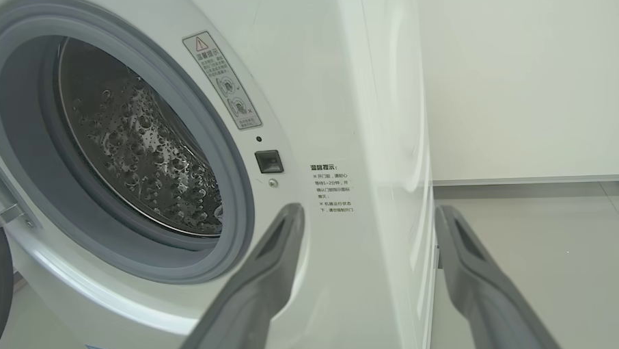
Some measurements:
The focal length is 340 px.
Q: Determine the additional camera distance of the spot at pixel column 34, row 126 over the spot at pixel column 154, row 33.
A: About 0.158 meters.
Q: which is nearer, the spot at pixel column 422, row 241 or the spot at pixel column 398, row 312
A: The spot at pixel column 398, row 312.
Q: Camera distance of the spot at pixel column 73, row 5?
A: About 0.283 meters.
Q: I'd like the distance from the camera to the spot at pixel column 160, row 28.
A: About 0.267 meters.
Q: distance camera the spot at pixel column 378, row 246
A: About 0.284 meters.
